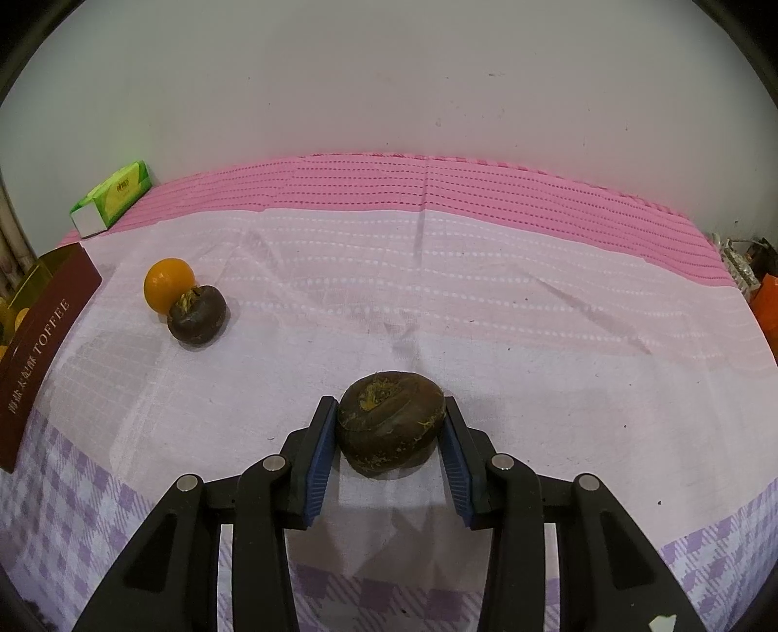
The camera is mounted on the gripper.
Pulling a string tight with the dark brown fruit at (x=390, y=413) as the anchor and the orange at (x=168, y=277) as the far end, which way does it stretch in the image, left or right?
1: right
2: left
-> 2
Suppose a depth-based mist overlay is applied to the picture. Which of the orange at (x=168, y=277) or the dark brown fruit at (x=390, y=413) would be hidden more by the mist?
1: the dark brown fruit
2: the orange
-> 2
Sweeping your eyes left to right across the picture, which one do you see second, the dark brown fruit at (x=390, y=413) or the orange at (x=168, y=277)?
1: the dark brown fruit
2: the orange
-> 1
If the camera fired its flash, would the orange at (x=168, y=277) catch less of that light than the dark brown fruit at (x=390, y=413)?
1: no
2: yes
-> 2
